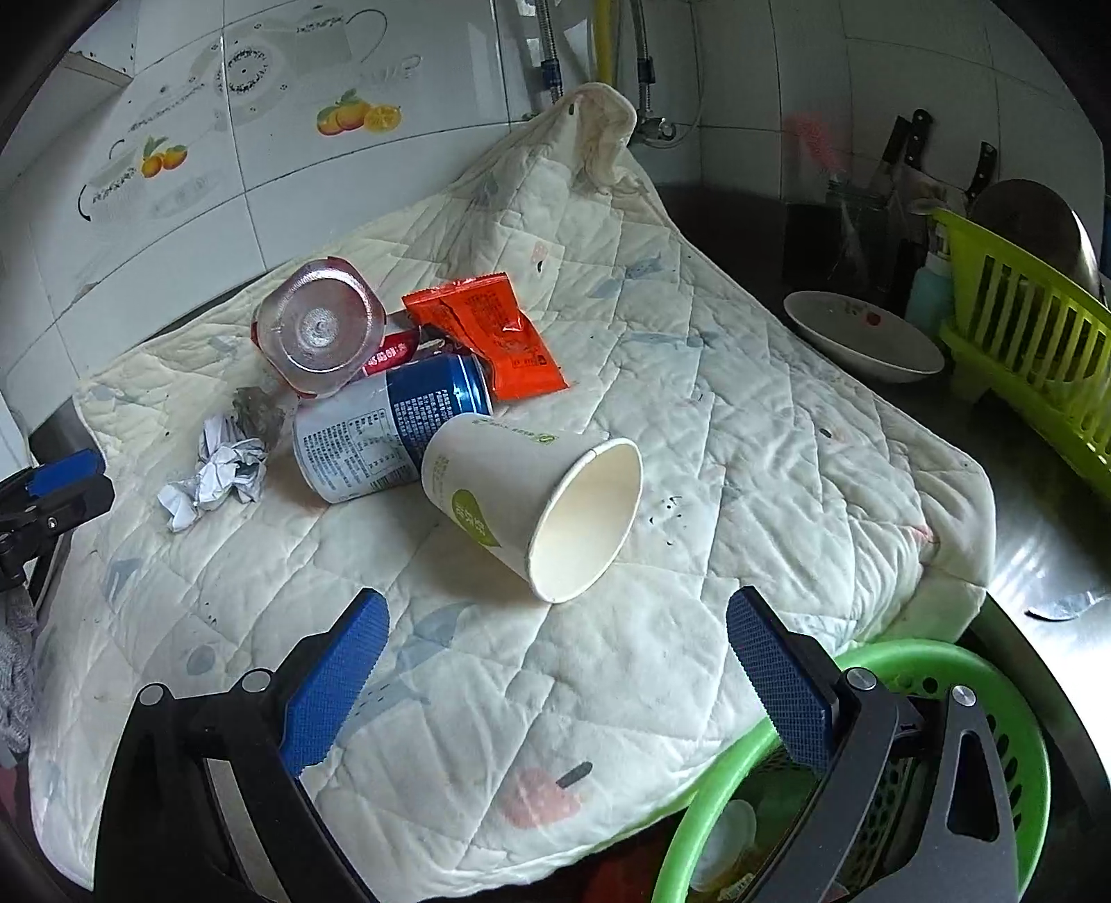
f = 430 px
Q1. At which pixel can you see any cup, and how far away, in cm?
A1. x=535, y=497, 14.7 cm

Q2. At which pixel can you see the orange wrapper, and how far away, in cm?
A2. x=497, y=334, 29.2 cm

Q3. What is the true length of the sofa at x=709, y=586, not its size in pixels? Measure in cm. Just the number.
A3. Not in the image.

